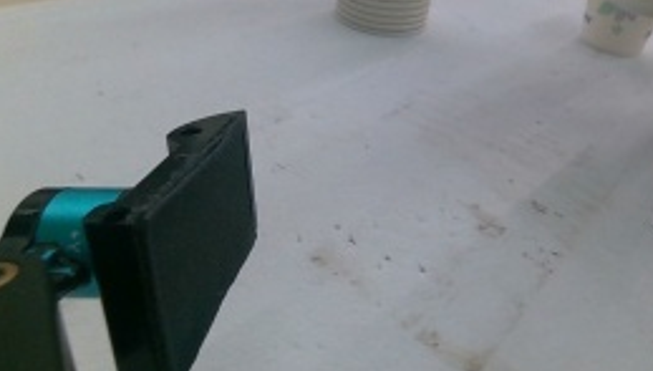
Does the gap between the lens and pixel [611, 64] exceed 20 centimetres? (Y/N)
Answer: Y
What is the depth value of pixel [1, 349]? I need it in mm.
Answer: 55 millimetres
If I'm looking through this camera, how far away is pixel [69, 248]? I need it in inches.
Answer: 3.1 inches
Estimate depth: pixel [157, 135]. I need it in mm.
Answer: 272 millimetres
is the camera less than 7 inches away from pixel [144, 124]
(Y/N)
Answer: N
